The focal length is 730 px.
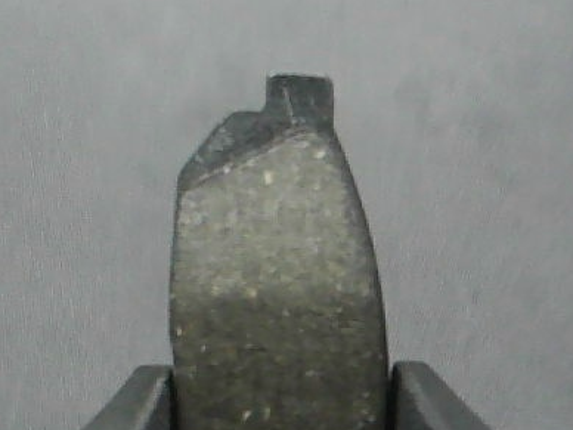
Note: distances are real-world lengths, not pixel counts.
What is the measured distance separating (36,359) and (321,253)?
0.799 ft

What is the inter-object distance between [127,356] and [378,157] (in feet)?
0.565

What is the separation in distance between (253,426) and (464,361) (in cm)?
23.1

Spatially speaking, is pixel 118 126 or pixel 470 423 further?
pixel 118 126

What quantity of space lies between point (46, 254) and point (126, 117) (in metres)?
0.099

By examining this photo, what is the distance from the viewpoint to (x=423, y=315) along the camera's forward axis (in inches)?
13.45

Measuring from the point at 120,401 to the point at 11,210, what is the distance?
0.299 meters

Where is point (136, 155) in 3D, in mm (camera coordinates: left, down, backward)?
(81, -32, -399)

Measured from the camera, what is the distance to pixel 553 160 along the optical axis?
1.323 ft

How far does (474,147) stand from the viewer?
40.8cm

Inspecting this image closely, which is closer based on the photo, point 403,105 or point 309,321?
point 309,321

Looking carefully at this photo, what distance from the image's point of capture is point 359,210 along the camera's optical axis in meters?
0.122

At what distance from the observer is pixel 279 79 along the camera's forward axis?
5.46 inches

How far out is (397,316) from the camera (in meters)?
0.341

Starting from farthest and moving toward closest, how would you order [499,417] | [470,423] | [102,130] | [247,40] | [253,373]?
[247,40], [102,130], [499,417], [253,373], [470,423]

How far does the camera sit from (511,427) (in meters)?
0.310

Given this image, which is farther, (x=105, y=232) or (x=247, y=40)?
(x=247, y=40)

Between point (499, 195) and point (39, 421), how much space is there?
0.821 ft

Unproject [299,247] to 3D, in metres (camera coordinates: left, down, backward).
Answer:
(-0.002, 0.005, -0.119)

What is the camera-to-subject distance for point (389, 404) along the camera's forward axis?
0.118 meters

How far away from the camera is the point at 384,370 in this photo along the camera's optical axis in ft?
0.383

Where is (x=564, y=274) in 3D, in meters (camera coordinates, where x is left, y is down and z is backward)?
(-0.135, 0.029, -0.358)

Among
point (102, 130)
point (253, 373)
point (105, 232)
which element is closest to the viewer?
point (253, 373)
